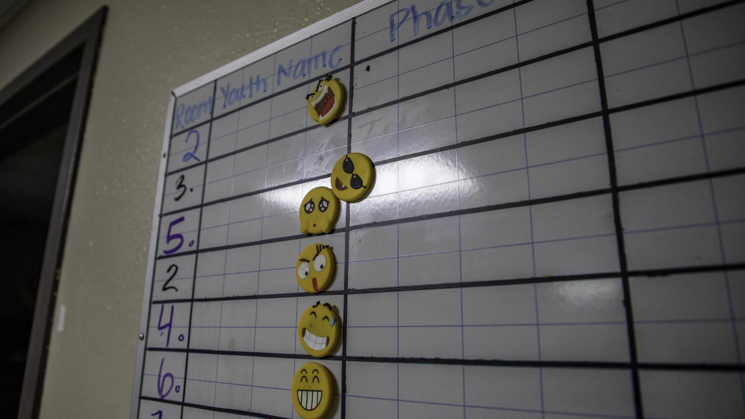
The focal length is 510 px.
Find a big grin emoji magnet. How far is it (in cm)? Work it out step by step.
Position in the image: (319, 329)
Edges: (316, 357), (320, 302)
Span in pixels = sqrt((320 - 316)^2 + (357 - 302)^2) = 55 px
Physical span: about 3.0 cm
Distance from the camera = focal length * physical span / span in pixels = 510 * 3.0 / 55 = 27.8 cm
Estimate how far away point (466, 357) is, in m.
0.24
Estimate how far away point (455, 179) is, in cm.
25.7
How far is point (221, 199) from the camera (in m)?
0.35
